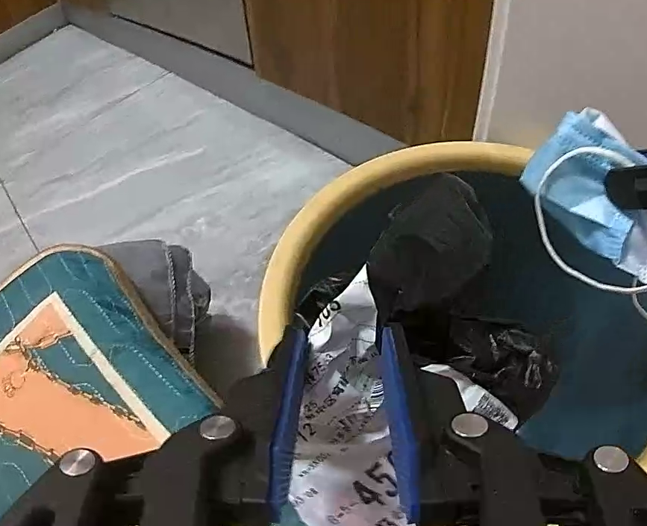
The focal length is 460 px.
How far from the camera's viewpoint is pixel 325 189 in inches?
11.25

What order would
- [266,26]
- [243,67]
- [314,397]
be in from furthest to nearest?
1. [243,67]
2. [266,26]
3. [314,397]

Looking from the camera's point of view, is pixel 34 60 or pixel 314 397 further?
pixel 34 60

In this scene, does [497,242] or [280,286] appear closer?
[280,286]

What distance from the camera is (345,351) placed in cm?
12.2

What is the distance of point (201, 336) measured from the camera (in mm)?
531

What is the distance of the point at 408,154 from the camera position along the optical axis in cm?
30.2

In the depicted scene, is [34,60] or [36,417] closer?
[36,417]

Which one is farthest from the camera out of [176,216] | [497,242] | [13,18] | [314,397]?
[13,18]

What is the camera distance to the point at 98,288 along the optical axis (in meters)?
0.30

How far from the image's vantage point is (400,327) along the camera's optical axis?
115 mm

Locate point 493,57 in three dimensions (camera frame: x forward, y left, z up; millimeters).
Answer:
(280, -117, 141)

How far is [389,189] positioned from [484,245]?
6.09 inches

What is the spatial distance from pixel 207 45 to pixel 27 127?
19.52 inches

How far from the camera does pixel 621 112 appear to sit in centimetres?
23.7

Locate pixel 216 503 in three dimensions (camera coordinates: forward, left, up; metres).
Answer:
(0.064, 0.017, -0.038)

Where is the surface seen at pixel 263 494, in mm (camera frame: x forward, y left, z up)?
(66, 10, -37)

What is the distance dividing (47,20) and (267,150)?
1.14 meters

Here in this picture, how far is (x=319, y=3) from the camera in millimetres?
495

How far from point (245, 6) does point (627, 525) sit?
2.298 ft

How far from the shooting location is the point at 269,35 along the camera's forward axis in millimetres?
603

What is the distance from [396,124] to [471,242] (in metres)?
0.43
